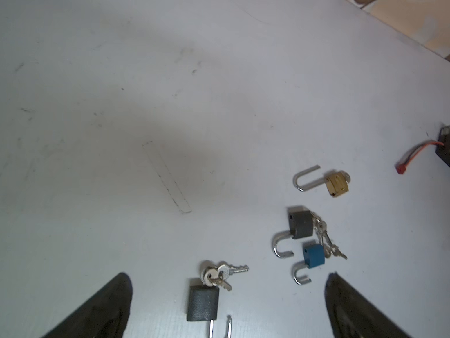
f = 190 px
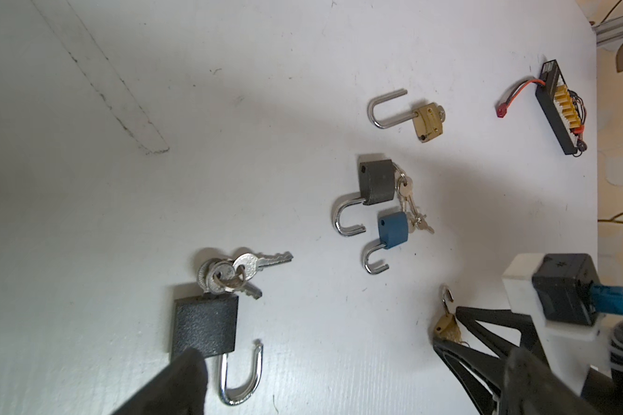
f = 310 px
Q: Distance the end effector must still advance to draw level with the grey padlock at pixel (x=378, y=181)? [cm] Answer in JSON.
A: {"result_cm": 15.8}
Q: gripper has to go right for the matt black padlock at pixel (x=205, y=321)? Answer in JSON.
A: {"result": false}
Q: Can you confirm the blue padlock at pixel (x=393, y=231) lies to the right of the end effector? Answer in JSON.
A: {"result": true}
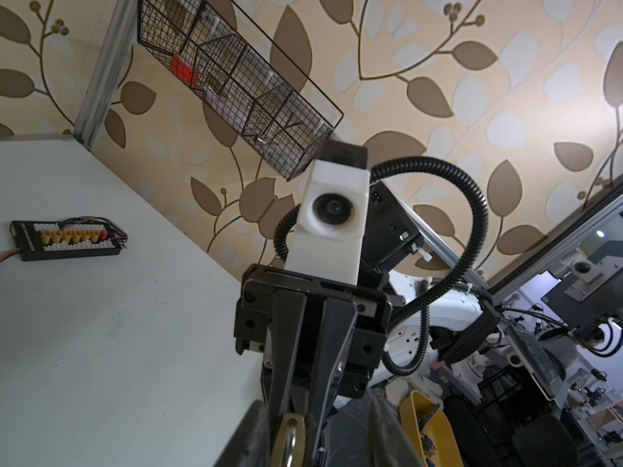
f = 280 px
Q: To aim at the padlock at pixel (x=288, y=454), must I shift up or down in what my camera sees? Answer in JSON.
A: {"result": "down"}
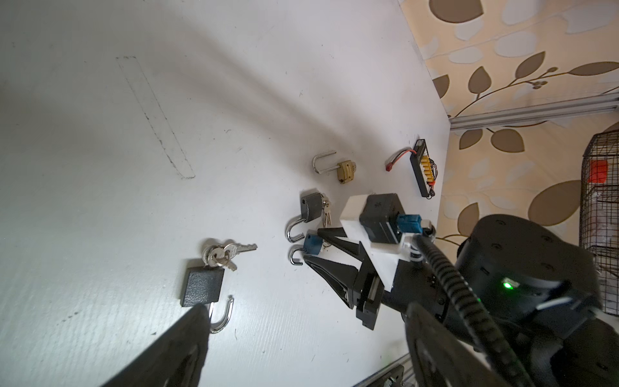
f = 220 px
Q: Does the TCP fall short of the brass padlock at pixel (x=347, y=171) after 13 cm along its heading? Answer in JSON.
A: {"result": true}
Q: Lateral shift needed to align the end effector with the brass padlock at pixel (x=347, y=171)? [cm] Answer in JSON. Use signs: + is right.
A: {"right_cm": 6.1}
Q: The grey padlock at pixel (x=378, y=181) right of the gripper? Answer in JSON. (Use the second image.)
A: {"result": true}
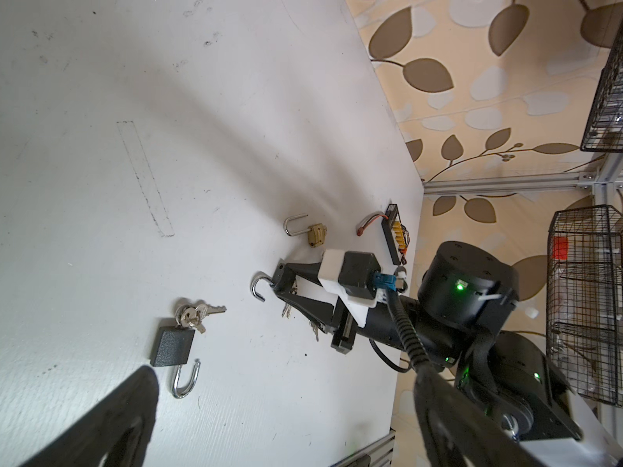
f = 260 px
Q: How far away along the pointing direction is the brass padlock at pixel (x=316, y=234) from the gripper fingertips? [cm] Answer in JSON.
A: {"result_cm": 27.9}
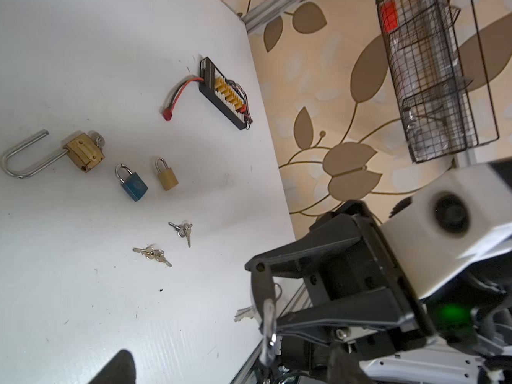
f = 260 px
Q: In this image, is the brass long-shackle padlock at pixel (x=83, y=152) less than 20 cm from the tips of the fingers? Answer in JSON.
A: {"result": false}
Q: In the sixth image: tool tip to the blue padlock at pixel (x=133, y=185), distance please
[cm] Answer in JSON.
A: {"result_cm": 25.6}
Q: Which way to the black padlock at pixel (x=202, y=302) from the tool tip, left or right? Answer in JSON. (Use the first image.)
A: {"result": "left"}
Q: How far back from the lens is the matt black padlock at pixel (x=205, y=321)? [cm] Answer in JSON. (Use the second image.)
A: {"result_cm": 16.4}
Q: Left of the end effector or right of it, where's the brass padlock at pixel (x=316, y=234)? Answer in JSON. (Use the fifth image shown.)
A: {"result": "right"}
